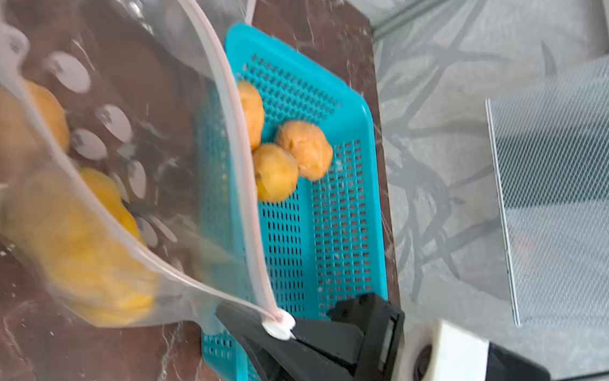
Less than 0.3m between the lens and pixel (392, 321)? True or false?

true

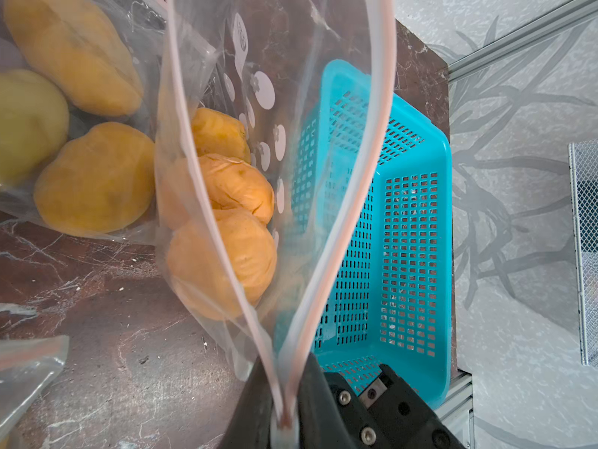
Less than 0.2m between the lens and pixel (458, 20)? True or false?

false

